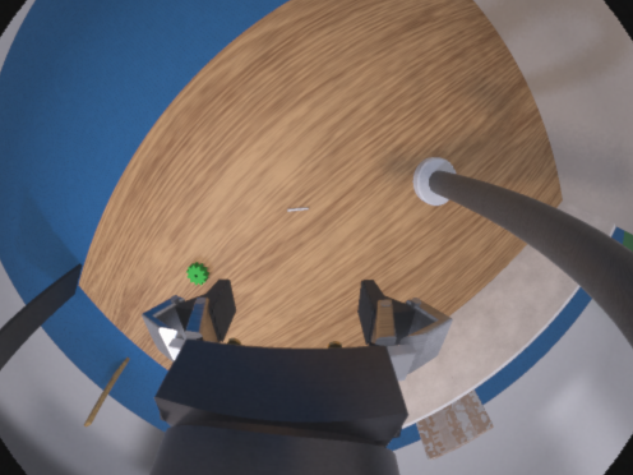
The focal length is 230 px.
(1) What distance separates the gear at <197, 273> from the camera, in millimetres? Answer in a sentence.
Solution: Seen from the camera, the gear at <197, 273> lies at a depth of 426 millimetres.
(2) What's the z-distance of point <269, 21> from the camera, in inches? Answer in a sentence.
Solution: Along the camera's viewing axis, point <269, 21> is 10.9 inches out.
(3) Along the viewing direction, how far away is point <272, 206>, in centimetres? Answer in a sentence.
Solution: The distance from the camera to point <272, 206> is 40.3 centimetres.
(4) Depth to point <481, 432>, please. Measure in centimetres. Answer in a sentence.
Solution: The depth of point <481, 432> is 71.3 centimetres.
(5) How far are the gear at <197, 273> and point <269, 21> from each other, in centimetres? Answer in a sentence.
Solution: The straight-line distance between the gear at <197, 273> and point <269, 21> is 50.5 centimetres.
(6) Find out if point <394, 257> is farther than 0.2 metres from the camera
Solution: yes
